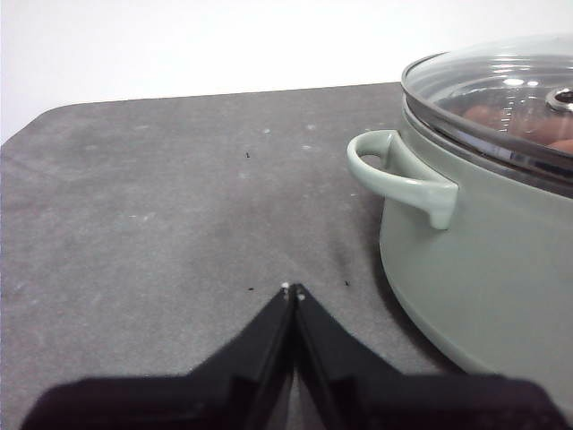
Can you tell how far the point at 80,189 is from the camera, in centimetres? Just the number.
45.4
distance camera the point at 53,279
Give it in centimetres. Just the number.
32.8
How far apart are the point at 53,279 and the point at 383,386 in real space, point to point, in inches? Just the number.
13.5
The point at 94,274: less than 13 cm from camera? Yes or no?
no
